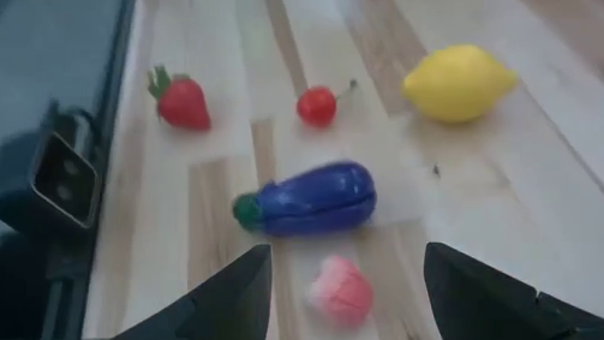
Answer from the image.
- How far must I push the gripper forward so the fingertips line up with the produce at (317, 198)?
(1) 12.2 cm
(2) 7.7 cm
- (2) 7.7 cm
